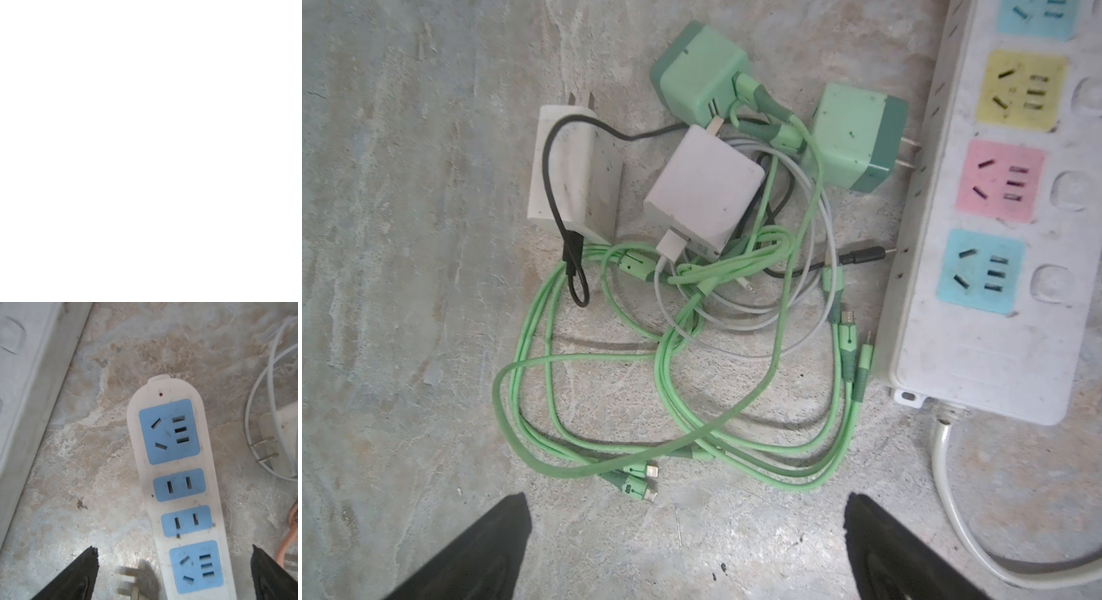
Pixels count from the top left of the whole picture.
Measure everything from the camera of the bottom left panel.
How far is the small blue-socket power strip near (175, 467) from where the fingertips are? A rough figure will do.
2 in
